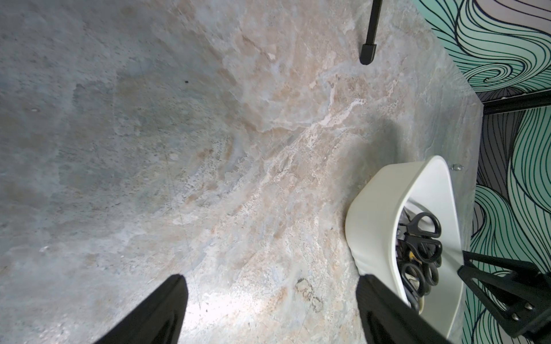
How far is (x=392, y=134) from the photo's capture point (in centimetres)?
30.6

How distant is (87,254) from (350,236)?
240 mm

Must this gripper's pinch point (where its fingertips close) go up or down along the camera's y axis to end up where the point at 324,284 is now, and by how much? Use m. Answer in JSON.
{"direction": "down", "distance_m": 0.074}

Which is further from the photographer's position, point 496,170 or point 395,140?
point 496,170

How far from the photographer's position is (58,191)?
0.347ft

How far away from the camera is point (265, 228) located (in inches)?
7.01

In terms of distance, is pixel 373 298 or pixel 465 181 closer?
pixel 373 298

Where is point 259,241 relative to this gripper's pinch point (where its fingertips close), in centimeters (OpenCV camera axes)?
(-1.2, 0.7, 7.9)

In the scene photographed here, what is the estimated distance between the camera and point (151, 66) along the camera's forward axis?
0.127 metres

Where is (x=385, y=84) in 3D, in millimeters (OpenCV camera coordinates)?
(170, -126, 289)

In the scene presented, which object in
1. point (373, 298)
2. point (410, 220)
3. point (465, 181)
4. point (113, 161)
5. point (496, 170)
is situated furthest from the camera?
point (496, 170)

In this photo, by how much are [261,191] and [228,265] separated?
6.3 cm

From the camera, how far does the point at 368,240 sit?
216mm

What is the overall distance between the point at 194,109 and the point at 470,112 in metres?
0.704

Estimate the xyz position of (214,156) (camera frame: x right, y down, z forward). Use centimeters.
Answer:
(-4.5, -1.3, 15.0)

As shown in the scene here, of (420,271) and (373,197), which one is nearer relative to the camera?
(373,197)

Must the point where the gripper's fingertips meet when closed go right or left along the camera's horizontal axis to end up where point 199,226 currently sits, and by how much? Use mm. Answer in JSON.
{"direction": "left", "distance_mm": 55}

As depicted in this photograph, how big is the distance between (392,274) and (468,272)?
18.7 cm

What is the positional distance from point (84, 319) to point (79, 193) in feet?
0.228

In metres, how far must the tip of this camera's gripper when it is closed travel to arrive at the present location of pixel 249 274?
0.084

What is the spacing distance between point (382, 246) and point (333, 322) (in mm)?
119

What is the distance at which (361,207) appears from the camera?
0.754 feet

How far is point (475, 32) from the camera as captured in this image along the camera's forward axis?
396mm

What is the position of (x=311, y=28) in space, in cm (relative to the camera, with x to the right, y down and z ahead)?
(4.2, -14.6, 20.6)

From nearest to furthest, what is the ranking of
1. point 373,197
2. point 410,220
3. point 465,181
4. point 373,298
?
1. point 373,298
2. point 373,197
3. point 410,220
4. point 465,181

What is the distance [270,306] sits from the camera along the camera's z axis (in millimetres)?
186

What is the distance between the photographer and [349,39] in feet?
0.787
